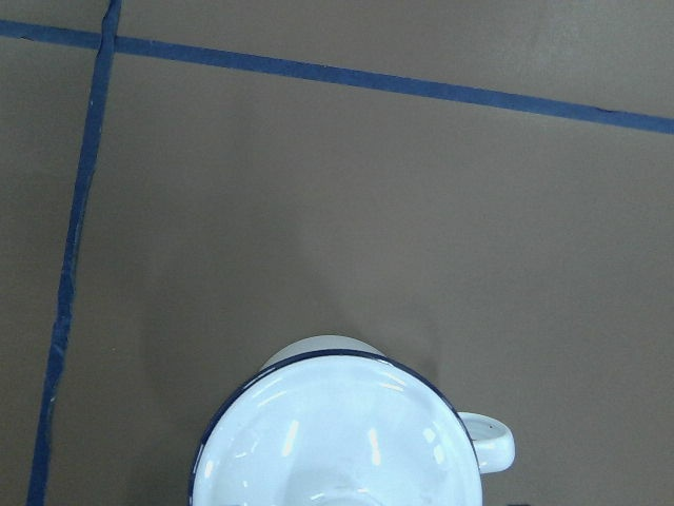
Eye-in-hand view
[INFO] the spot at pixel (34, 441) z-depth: 27.5 cm
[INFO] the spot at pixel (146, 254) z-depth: 28.2 cm
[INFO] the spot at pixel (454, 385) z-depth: 28.6 cm
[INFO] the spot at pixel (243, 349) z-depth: 28.2 cm
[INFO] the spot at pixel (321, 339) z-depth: 27.7 cm
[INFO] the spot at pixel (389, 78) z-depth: 29.0 cm
